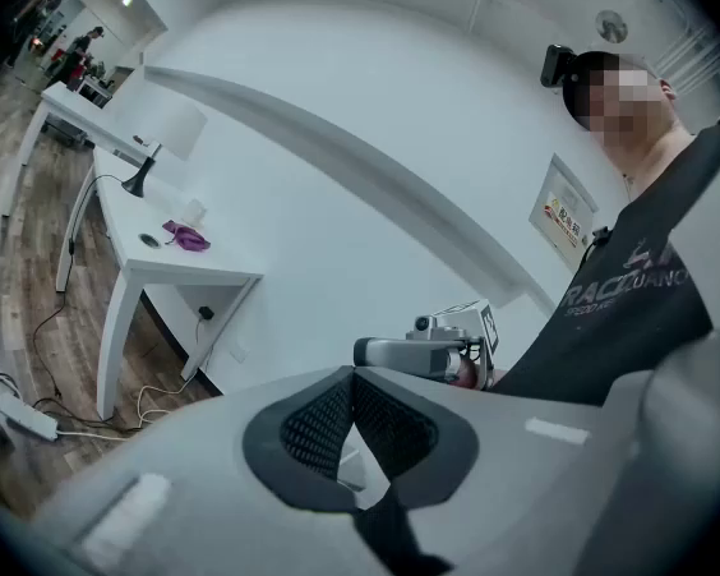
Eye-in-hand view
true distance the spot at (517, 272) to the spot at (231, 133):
1703 mm
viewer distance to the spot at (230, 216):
821 mm
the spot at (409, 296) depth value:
806 mm
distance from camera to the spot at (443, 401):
71 mm
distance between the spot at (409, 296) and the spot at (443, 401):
754 mm
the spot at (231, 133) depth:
813 mm
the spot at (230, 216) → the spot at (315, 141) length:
584 mm
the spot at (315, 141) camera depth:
811 mm
